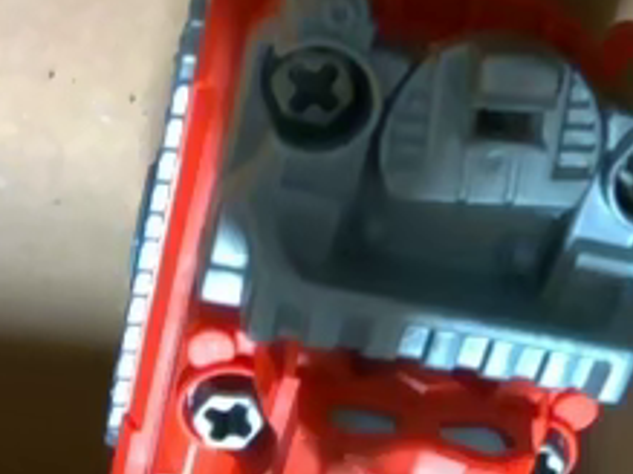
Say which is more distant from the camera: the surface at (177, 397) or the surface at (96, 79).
The surface at (96, 79).
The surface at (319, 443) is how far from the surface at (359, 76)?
41 mm.
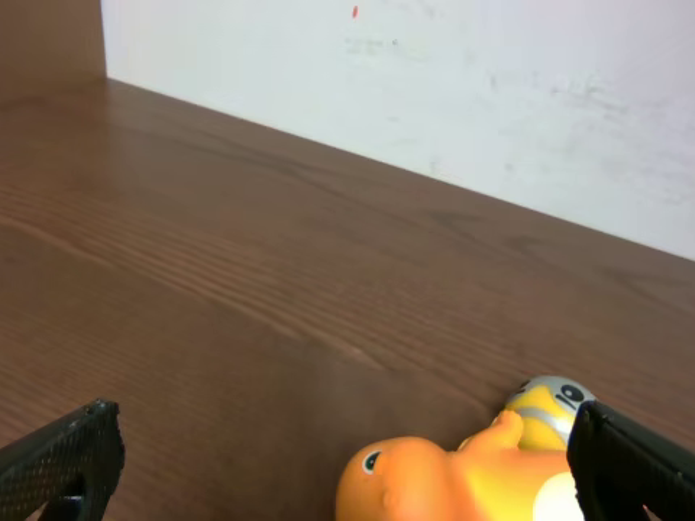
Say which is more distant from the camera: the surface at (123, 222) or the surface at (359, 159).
The surface at (359, 159).
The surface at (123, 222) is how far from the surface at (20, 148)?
184 mm.
